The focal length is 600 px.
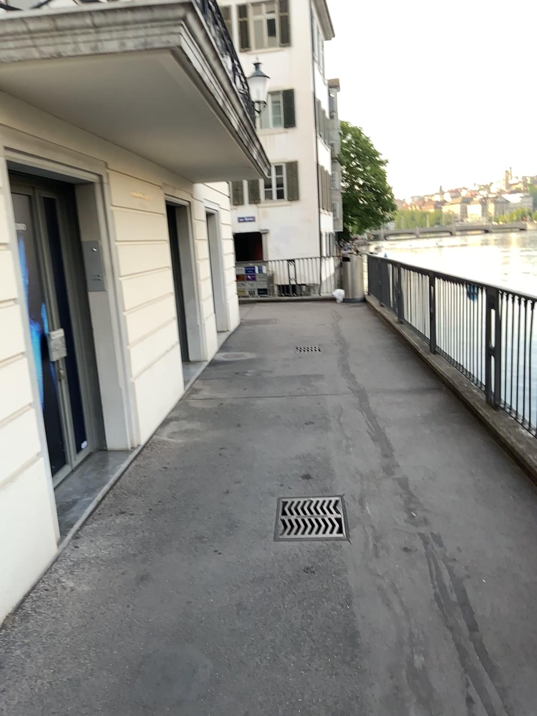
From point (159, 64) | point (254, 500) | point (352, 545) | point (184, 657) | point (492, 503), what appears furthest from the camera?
point (254, 500)

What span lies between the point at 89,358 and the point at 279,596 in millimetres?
2637

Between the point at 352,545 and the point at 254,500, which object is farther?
the point at 254,500

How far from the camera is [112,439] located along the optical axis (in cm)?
477

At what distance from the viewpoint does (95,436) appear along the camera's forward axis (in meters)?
4.70

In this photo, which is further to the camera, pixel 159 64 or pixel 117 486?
pixel 117 486

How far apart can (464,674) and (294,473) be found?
2.12 m

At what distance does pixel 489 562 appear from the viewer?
2914 mm

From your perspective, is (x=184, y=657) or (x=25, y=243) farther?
(x=25, y=243)

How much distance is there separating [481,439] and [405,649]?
8.35 ft

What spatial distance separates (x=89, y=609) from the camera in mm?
2723

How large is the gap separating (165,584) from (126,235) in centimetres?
297

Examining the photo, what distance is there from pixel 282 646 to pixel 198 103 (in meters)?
2.88

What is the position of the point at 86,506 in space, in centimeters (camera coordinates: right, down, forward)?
(-116, 95, 378)

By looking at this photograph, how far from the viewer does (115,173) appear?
15.1ft

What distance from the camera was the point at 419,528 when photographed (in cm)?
329

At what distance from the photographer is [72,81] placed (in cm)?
284

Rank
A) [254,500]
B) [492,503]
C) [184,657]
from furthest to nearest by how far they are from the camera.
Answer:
[254,500] → [492,503] → [184,657]

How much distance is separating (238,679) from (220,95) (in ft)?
10.1

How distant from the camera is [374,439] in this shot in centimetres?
474

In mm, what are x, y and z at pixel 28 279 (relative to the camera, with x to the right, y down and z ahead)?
(-1305, -412, 3221)

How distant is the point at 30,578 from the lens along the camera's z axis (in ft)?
9.57

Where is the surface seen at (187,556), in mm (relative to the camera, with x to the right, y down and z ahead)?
(-434, 1061, 3152)
